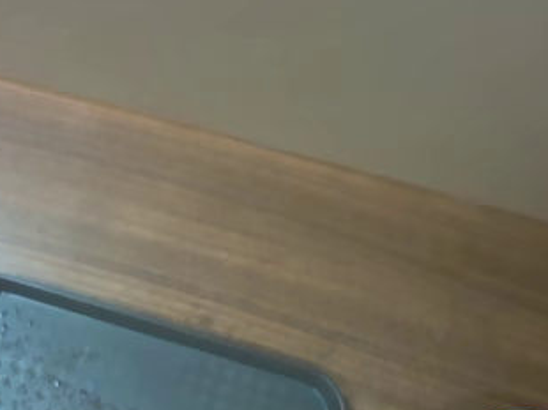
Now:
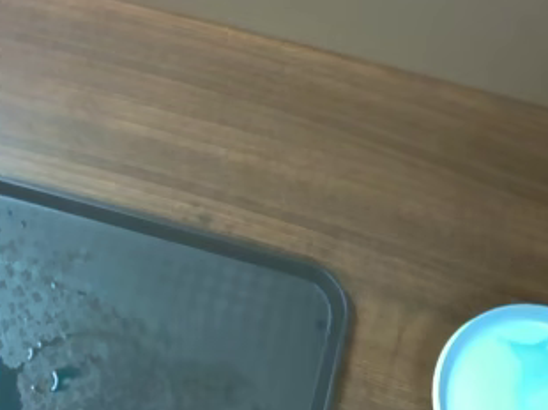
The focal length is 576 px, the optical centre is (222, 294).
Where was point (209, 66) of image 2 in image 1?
[213, 174]
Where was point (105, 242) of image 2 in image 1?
[108, 342]
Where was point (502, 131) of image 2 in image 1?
[492, 240]
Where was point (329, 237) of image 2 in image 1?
[327, 341]
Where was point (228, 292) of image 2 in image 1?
[228, 394]
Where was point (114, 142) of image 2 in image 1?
[121, 244]
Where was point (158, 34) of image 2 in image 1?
[166, 144]
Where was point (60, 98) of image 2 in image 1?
[72, 201]
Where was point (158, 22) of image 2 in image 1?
[166, 132]
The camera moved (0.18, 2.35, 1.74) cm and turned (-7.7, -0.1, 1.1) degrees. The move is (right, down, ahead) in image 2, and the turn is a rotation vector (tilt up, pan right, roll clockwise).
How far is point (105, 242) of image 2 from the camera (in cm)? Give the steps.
In image 1: (108, 342)
Lens distortion: small
Without the rotation = (108, 342) rotated by (7.7, 0.1, -1.1) degrees = (110, 267)
Shift in y = 267 - 242 = 25 px
Pixels from centre = 267 - 294 = -27 px
Depth = (focal length * move down - pixels from centre * move ahead) / shift = (576 * 2.35 - (-27) * 1.74) / 25 = (1353.6 - (-46.98)) / 25 = 1400.58 / 25 = 56.0 cm
